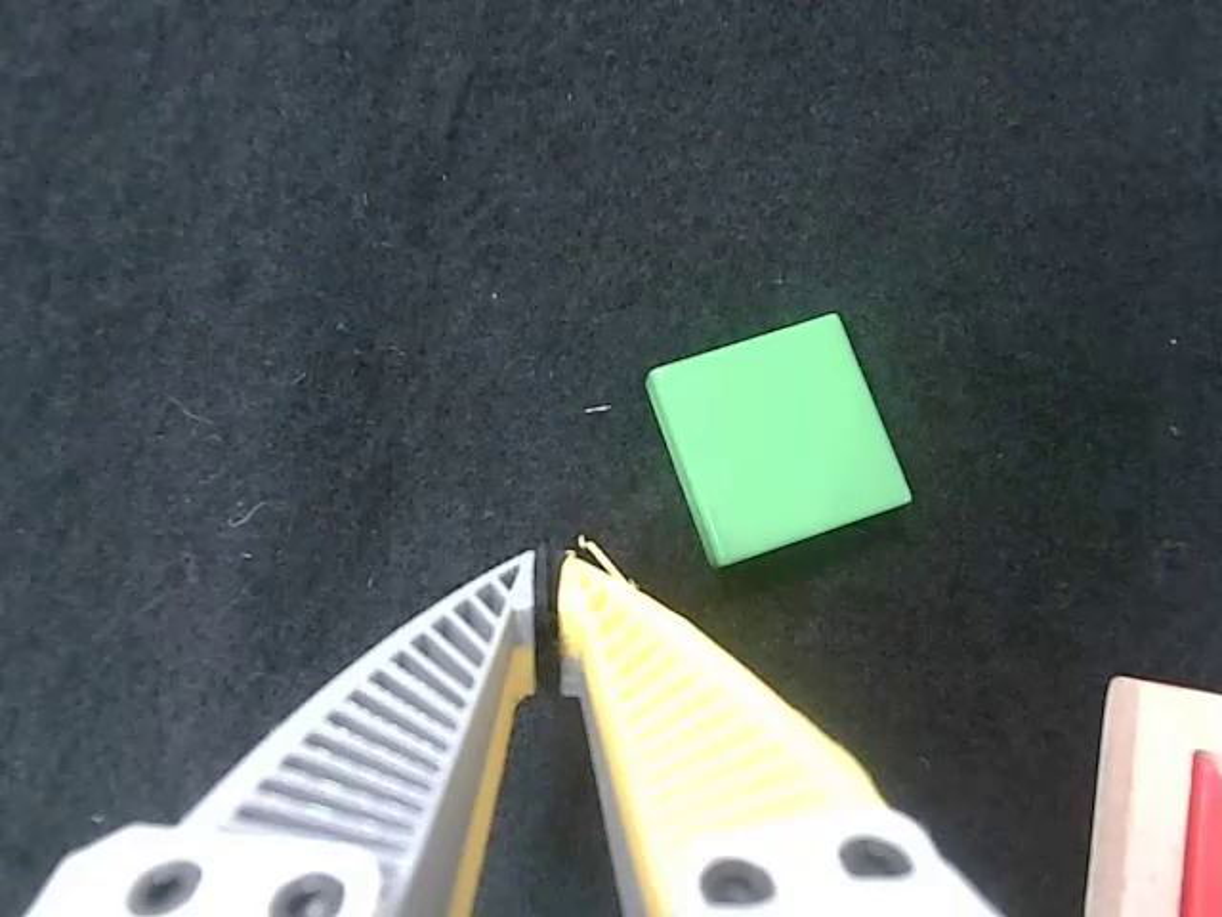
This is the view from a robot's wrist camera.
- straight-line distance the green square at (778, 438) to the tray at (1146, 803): 8.4cm
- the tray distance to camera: 14.1cm
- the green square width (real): 3.5cm
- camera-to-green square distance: 14.5cm
